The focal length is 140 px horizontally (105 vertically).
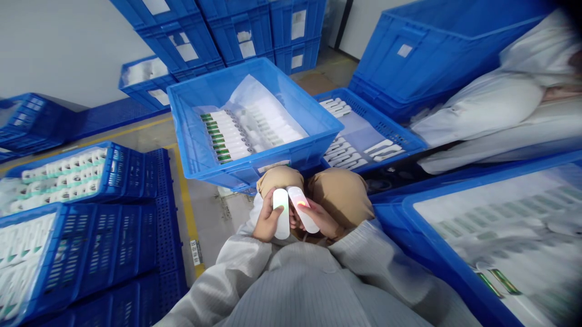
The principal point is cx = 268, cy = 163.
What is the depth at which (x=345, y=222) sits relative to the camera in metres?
0.330

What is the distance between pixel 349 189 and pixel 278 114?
0.480m

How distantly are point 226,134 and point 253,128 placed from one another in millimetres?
130

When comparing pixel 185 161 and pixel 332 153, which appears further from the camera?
pixel 332 153

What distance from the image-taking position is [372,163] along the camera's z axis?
637mm

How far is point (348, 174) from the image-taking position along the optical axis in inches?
15.48

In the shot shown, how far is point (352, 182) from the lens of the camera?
0.374 metres

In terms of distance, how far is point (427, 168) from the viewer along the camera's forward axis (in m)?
0.640

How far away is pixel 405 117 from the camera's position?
93.6 centimetres

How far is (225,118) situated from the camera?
2.104ft

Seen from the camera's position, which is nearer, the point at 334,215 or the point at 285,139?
the point at 334,215

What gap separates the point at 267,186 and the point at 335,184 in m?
0.187

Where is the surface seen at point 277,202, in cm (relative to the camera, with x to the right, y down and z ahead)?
(2.2, 12.3, 34.2)

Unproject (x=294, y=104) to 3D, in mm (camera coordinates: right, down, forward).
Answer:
(93, -287, 515)

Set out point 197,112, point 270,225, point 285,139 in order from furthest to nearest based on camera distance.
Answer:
point 197,112 > point 285,139 > point 270,225

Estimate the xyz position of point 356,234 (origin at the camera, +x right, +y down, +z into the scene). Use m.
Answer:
(0.171, 0.183, 0.277)

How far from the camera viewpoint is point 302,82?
51.90 inches

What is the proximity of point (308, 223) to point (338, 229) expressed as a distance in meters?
0.062

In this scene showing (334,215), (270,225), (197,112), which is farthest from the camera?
(197,112)

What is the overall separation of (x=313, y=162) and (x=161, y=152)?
46.76 inches

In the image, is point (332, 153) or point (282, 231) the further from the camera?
point (332, 153)

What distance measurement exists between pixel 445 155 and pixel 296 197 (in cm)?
84.0

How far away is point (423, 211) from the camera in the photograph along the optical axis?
1.254 feet
